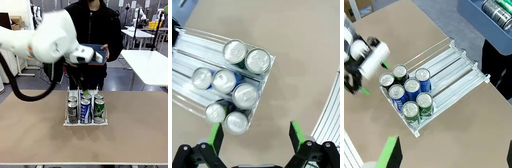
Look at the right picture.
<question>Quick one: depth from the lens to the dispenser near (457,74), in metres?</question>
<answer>About 0.830 metres from the camera.</answer>
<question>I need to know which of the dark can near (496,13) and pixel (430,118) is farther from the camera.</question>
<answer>That's pixel (430,118).</answer>
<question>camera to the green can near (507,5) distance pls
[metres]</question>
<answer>The green can near (507,5) sits about 0.609 metres away.</answer>
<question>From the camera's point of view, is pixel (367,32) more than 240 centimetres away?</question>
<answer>No.</answer>
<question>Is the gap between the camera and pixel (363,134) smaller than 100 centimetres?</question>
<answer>Yes.</answer>
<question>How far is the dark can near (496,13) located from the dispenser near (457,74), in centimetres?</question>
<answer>It's about 31.0 centimetres.</answer>
